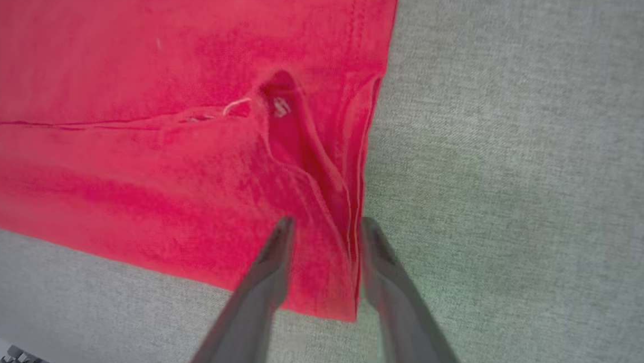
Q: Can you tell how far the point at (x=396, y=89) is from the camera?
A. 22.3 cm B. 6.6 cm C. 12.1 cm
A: C.
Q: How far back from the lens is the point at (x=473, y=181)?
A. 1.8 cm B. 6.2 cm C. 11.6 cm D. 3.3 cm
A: C.
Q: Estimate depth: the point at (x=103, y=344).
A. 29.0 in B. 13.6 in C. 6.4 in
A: C.
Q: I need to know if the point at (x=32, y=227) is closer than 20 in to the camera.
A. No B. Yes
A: B.
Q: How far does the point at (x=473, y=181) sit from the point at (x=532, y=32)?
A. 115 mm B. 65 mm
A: B.
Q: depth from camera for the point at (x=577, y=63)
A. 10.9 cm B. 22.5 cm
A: A.
